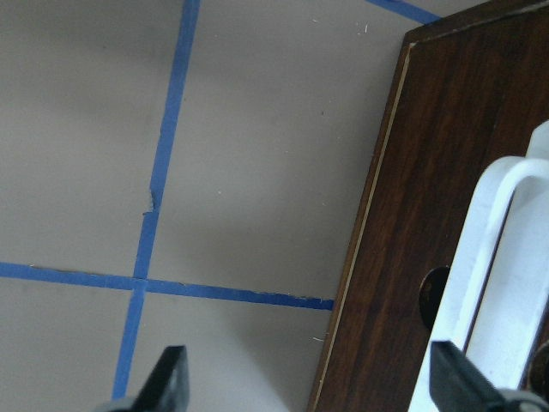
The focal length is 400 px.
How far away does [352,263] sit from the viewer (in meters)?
0.323

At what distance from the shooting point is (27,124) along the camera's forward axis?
0.250m

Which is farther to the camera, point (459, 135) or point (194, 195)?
point (194, 195)

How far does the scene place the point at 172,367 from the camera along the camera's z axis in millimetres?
127

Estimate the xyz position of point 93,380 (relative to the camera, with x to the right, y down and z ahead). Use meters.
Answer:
(-0.139, 0.133, 0.296)

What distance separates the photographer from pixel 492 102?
0.214 metres

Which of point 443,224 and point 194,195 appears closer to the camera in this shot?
point 443,224

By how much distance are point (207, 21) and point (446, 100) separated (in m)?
0.166

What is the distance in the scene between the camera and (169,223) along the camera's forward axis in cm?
28.8

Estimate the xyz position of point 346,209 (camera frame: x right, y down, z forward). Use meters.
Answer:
(0.055, 0.005, 0.327)

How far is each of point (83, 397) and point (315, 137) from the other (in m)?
0.263

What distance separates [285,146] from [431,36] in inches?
5.03

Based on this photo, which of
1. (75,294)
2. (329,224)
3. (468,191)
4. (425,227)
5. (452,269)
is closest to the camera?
(452,269)

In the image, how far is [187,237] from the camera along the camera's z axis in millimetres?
294

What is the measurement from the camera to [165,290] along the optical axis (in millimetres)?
297

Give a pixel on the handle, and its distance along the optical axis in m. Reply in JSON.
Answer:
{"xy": [470, 266], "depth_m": 0.163}

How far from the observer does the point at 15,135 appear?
0.250m

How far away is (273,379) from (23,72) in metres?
0.295
